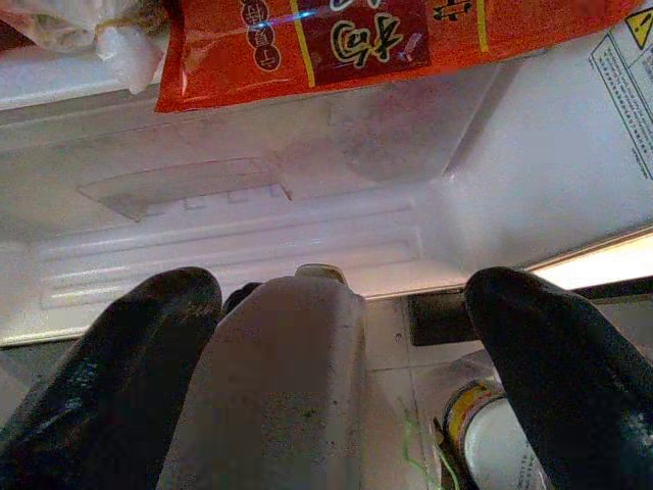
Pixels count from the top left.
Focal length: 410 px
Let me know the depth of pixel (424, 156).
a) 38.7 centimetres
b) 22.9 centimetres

a

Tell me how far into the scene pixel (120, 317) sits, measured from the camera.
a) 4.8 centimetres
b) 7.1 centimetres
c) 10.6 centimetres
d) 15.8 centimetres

b

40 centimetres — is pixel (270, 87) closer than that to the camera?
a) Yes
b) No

a

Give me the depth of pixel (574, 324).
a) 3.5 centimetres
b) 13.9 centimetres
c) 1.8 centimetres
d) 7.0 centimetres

d

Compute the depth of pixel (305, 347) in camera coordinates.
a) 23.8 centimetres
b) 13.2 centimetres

b

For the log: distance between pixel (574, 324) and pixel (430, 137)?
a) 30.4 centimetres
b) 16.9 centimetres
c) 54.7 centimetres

a

